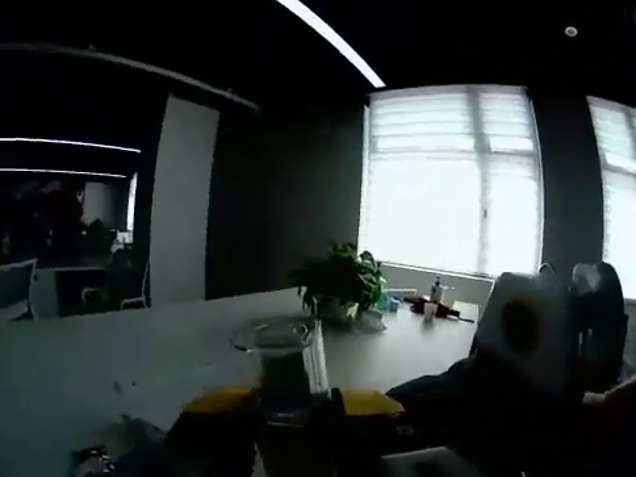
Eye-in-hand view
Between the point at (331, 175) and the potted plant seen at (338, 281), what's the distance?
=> about 2.0 m
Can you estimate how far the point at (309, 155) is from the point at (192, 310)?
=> about 2.4 m
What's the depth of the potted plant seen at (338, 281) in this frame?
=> about 1.1 m
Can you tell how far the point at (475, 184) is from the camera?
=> about 2.1 m
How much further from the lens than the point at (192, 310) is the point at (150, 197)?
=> about 1.5 m
